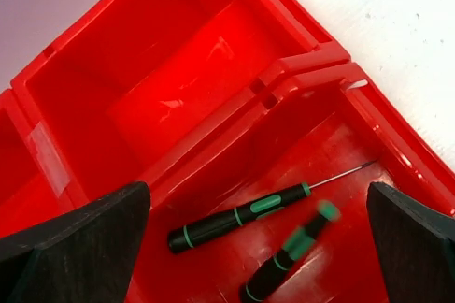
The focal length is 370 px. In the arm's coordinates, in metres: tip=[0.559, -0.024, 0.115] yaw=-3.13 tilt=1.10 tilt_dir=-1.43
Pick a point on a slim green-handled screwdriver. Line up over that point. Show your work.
Slim green-handled screwdriver: pixel (186, 238)
Going straight down, the gripper lands at: (302, 205)
Error right in the picture ≈ -0.074 m
Error up in the picture ≈ -0.021 m
Picture right, in the arm's axes = (cos(yaw), sin(yaw)) = (cos(-3.13), sin(-3.13)) = (-1.000, -0.012)
Picture up, in the arm's axes = (-sin(yaw), cos(yaw)) = (0.012, -1.000)
Move = error right · picture right + error up · picture up = -0.074 · (-1.000, -0.012) + (-0.021) · (0.012, -1.000) = (0.074, 0.022) m
Goal = tip + move = (0.559, -0.024) + (0.074, 0.022) = (0.633, -0.002) m
Length of the move = √(0.074² + 0.022²) = 0.077 m
Lined up before the move (within 0.02 m)? 0.077 ≥ 0.02, so no
